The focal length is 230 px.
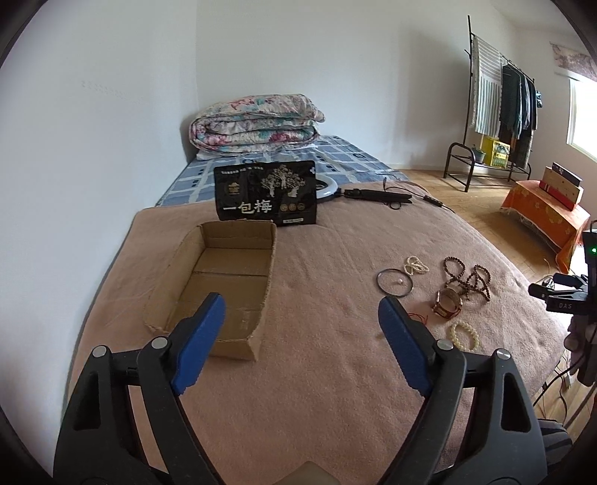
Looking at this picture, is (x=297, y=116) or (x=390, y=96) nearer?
(x=297, y=116)

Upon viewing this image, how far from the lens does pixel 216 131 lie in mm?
1076

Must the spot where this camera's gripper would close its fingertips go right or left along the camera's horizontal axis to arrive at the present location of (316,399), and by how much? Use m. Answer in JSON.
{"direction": "right", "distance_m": 0.021}

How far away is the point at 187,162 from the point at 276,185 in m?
0.91

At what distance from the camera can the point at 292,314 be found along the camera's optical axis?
337 millimetres

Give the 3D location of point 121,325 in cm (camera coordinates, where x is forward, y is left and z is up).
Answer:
(28.8, 31.0, -15.7)

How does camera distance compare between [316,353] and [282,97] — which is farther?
[282,97]

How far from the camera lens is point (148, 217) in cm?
57.0

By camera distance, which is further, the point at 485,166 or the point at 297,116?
the point at 485,166

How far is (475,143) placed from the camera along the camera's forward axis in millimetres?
1600

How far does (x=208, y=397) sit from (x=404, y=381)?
9.98 inches

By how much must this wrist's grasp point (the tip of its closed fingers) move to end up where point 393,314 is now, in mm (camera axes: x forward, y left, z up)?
(-37, -43, -1)

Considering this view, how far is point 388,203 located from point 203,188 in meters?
0.65

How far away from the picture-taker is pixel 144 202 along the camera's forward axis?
640 millimetres

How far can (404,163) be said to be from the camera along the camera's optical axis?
6.448 feet

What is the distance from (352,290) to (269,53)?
1.67 m

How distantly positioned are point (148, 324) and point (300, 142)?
3.923 feet

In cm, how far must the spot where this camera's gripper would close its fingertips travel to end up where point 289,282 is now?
26.9

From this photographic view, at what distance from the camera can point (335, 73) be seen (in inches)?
55.94

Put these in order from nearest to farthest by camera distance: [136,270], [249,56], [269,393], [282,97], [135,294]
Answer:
[269,393] < [135,294] < [136,270] < [282,97] < [249,56]

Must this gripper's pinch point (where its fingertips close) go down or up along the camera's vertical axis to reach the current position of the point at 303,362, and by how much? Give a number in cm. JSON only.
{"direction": "down", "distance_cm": 13.3}

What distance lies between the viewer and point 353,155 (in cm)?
117.7

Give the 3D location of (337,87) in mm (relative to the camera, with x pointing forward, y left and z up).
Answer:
(1486, -289, 1134)

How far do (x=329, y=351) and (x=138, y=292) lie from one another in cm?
36.2

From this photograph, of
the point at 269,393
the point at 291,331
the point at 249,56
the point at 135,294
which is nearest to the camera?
the point at 269,393

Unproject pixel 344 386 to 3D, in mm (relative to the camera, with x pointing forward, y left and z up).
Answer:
(239, -56, -190)

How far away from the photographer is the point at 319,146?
1365mm
